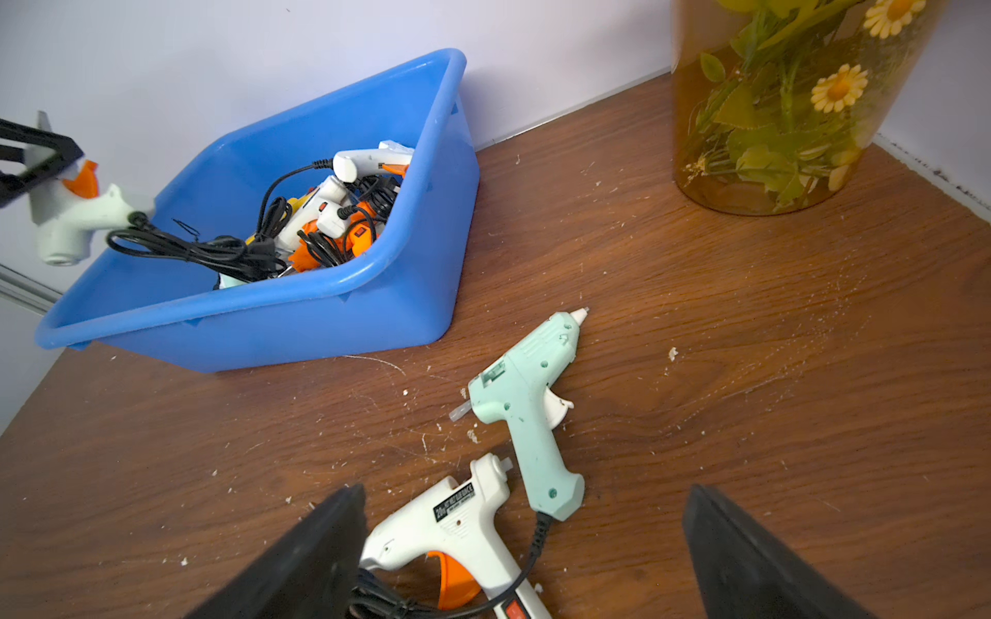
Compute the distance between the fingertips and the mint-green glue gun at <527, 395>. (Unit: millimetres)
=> 152 millimeters.
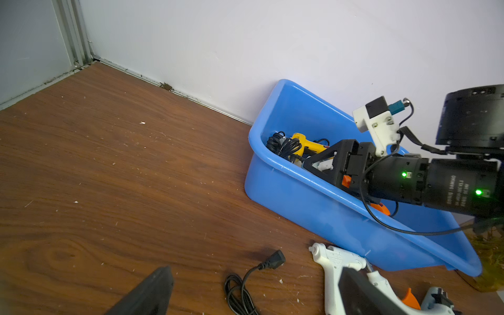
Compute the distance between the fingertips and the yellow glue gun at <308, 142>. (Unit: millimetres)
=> 362 millimeters.
